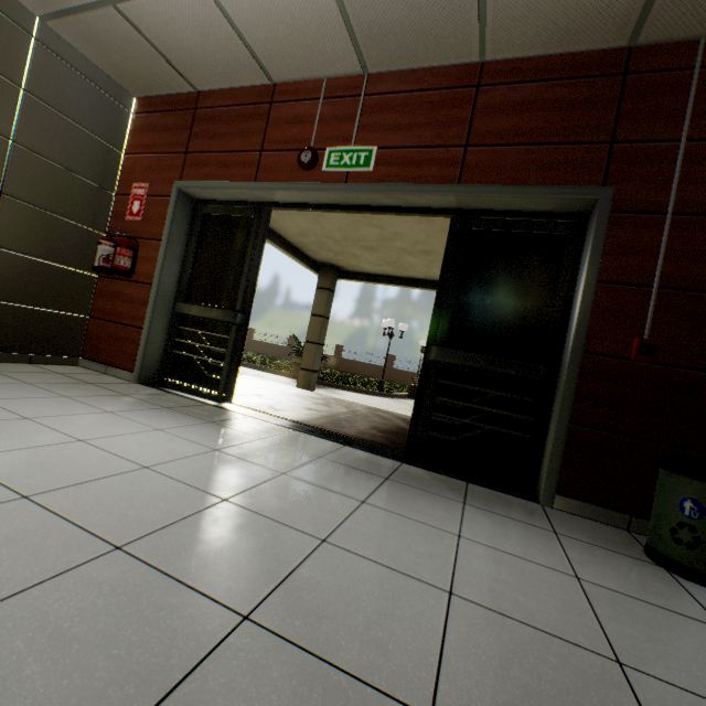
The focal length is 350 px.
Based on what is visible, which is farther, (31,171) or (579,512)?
(31,171)

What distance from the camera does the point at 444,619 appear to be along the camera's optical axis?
110 cm

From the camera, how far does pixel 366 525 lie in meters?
1.62

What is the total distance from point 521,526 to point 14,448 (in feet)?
8.62

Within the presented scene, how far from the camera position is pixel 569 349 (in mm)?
2486

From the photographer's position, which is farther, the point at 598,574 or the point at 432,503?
the point at 432,503

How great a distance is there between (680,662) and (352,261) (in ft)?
28.4

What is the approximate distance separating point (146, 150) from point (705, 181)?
5223 mm

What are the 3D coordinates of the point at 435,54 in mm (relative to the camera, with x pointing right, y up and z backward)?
(668, 2425, -2869)

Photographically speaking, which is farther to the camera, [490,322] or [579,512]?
[490,322]

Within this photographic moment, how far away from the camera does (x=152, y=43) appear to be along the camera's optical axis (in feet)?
11.0

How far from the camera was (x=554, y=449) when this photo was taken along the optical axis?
96.5 inches

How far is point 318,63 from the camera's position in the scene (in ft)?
10.5

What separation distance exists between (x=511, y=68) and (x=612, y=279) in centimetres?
185

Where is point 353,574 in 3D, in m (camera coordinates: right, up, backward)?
(0.00, -0.77, -1.24)

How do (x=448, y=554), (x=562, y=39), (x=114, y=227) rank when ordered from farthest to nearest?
(x=114, y=227), (x=562, y=39), (x=448, y=554)

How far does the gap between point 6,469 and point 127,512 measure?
0.62 m

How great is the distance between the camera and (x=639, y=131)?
245 cm

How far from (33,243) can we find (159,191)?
1.34 m

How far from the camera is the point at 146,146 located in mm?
4148

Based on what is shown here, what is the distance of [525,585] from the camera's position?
1.39m

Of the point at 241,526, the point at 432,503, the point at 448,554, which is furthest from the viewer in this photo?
the point at 432,503

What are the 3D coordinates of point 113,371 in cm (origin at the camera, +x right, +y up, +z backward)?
(-272, -21, -400)
